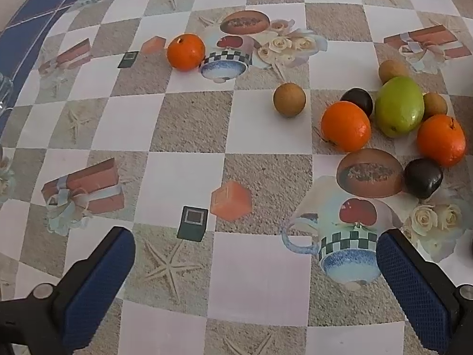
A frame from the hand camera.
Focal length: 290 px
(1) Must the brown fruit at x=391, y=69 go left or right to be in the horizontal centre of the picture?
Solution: left
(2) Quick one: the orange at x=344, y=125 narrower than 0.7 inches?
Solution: no
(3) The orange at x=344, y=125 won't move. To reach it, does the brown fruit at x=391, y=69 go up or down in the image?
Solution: down
